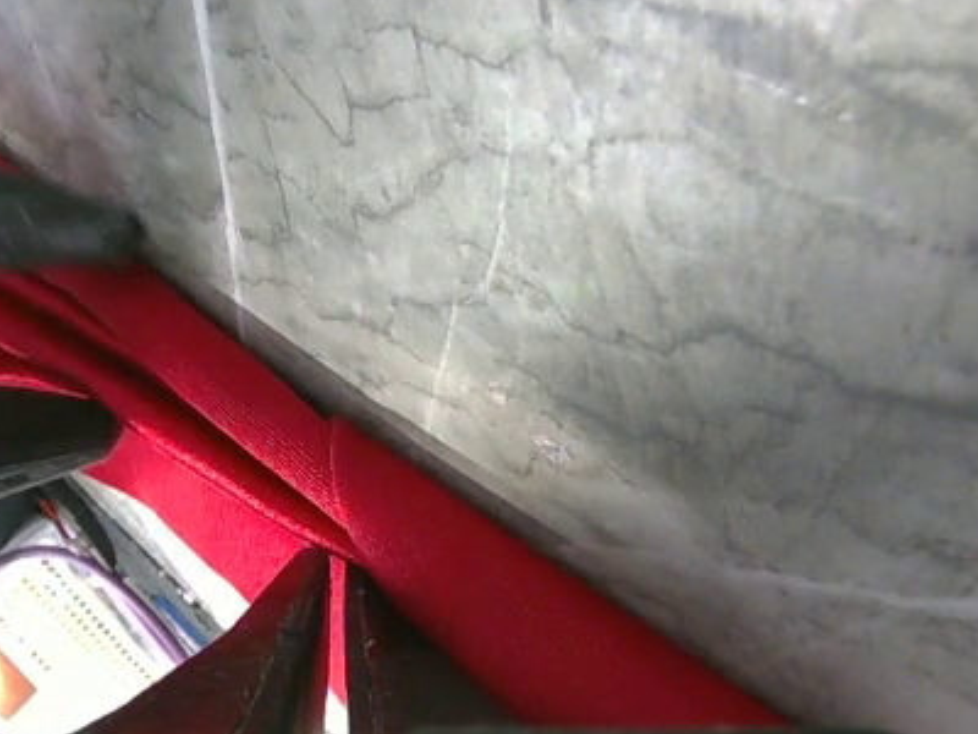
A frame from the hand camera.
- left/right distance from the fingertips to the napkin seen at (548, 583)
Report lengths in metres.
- 0.025 m to the right
